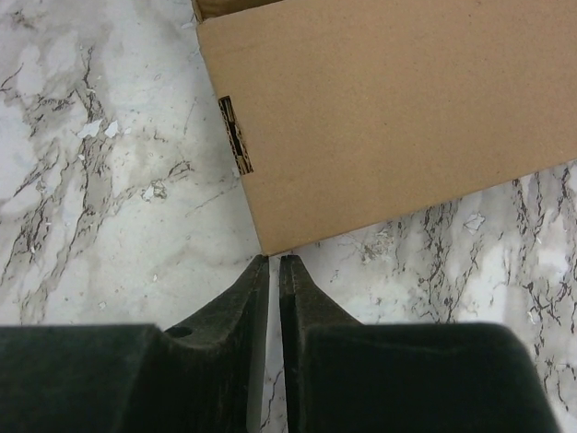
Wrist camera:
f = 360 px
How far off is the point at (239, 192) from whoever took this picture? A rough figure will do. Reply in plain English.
It's 183 mm away.
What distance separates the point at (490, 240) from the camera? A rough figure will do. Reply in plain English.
The point at (490, 240) sits about 184 mm away.
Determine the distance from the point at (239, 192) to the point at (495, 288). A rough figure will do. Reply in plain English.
The distance is about 139 mm.
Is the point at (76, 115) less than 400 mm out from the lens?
yes
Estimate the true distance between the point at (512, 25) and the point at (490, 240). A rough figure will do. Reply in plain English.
Roughly 99 mm.
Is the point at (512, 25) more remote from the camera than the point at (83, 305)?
no
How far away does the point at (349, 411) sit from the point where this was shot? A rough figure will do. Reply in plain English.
That's 30 mm.
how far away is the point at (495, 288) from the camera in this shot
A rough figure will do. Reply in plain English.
182 mm or so.
